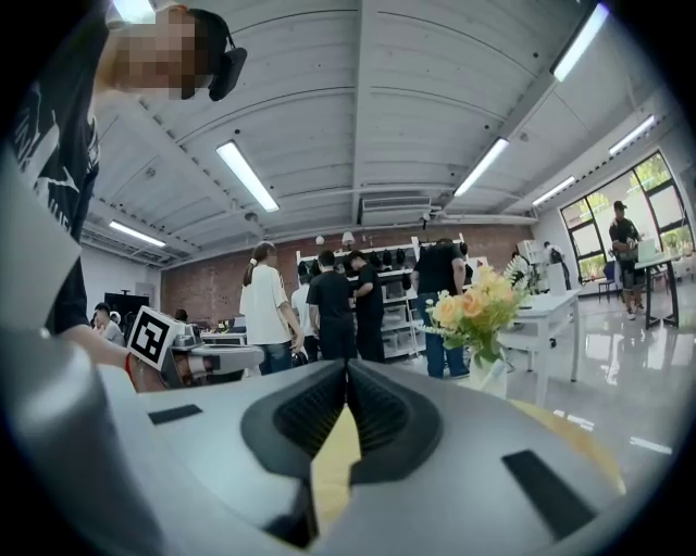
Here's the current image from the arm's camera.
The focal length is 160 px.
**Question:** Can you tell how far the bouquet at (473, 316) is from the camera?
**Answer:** 19.8cm, roughly.

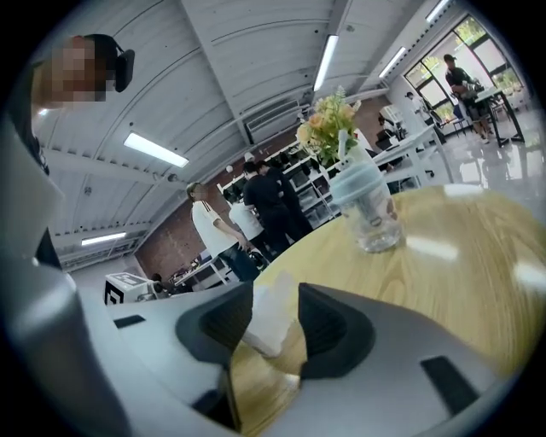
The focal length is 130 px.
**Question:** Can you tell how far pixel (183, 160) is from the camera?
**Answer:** 183.8cm, roughly.

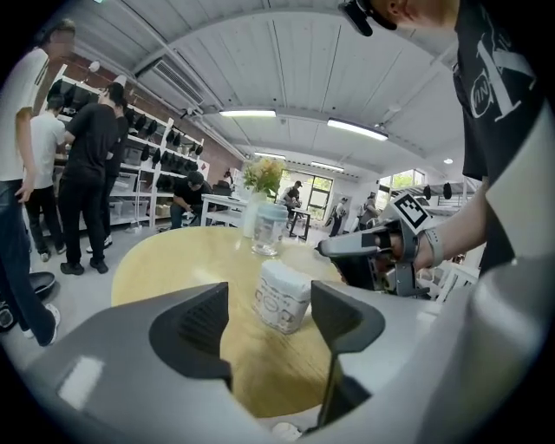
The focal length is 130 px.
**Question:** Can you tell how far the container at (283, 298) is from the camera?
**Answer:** 12.6cm, roughly.

